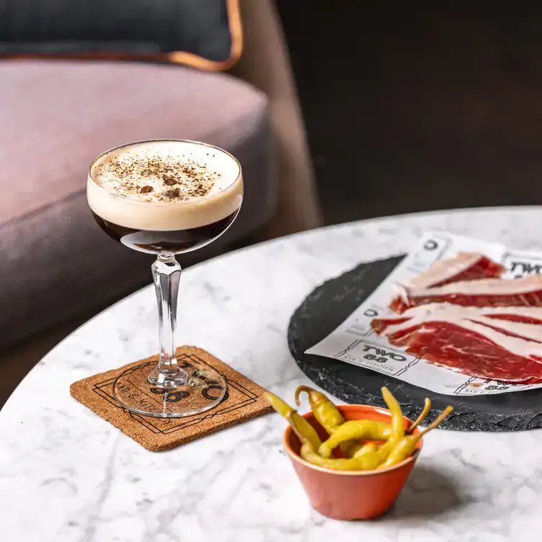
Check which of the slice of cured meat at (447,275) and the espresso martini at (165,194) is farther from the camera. That's the slice of cured meat.
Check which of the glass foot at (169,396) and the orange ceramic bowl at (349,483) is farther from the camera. That's the glass foot.
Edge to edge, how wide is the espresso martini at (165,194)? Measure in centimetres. Maybe 9.6 cm.
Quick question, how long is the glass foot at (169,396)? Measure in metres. I'd say 0.071 m.
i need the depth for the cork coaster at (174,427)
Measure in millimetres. Roughly 861 mm.
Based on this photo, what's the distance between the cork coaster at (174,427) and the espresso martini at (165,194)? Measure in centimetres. ~14.3 cm
